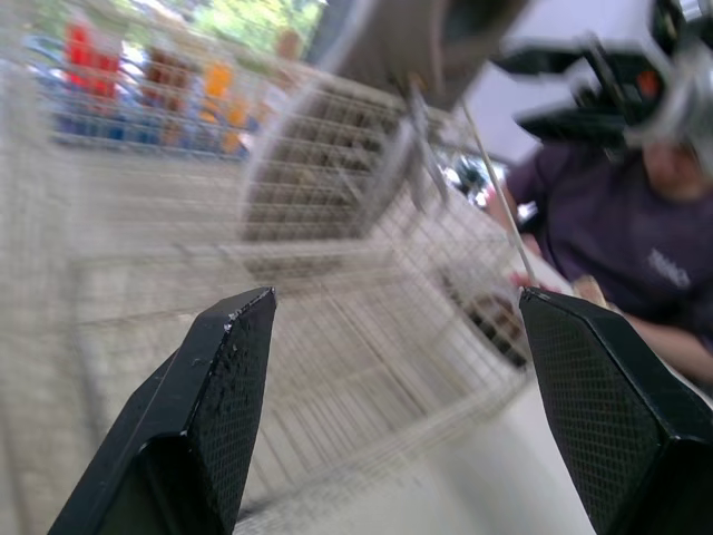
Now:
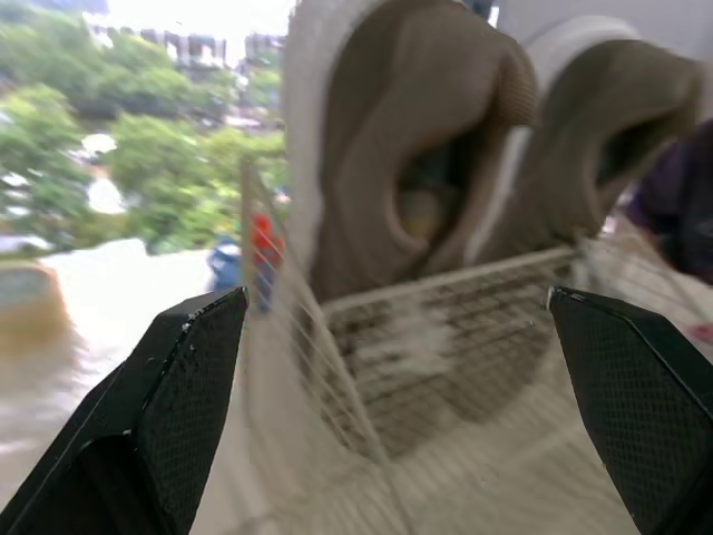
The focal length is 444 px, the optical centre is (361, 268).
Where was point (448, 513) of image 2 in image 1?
hidden
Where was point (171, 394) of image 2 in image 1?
on the gripper
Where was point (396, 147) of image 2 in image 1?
out of view
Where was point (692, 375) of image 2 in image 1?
on the gripper
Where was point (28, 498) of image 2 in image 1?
on the gripper
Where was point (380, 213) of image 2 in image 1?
out of view
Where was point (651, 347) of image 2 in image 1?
on the gripper
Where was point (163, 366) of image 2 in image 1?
on the gripper
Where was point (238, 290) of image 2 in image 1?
on the gripper
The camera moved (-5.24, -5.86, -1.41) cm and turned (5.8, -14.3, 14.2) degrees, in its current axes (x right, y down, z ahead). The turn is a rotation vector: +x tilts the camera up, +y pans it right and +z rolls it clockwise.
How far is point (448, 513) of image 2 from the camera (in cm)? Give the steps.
Same point in image 1: hidden, so can't triangulate
Estimated depth ~ 26.9 cm
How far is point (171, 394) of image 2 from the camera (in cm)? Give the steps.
Same point in image 1: it moves with the camera, so can't triangulate
Estimated depth ~ 6.4 cm
